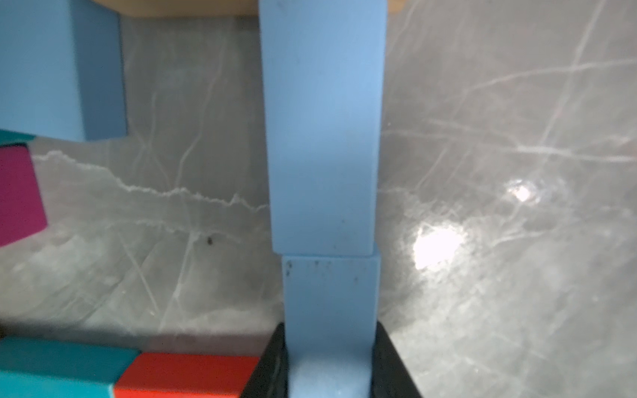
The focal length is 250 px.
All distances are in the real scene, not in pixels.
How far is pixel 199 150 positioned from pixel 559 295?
0.128m

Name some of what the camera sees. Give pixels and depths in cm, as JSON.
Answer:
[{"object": "light blue block", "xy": [331, 305], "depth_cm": 7.6}]

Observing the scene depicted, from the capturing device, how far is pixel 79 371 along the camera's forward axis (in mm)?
93

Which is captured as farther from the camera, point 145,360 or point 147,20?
point 145,360

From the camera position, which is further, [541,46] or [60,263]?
[60,263]

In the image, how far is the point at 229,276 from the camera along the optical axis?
0.092 m

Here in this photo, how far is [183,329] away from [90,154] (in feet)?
0.223

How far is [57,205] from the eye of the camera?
0.087 meters

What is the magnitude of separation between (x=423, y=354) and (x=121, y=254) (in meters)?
0.118

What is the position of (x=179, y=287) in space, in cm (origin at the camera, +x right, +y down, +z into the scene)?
(-5.2, 3.1, 9.4)

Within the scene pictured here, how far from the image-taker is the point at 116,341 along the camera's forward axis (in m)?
0.103

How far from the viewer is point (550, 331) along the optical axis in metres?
0.091

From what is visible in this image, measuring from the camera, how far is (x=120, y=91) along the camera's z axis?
2.89 inches

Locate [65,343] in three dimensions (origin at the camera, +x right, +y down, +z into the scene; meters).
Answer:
(-0.104, 0.055, 0.102)

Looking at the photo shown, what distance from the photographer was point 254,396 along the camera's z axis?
0.064m

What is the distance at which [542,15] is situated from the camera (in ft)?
0.212

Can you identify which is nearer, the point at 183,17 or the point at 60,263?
the point at 183,17
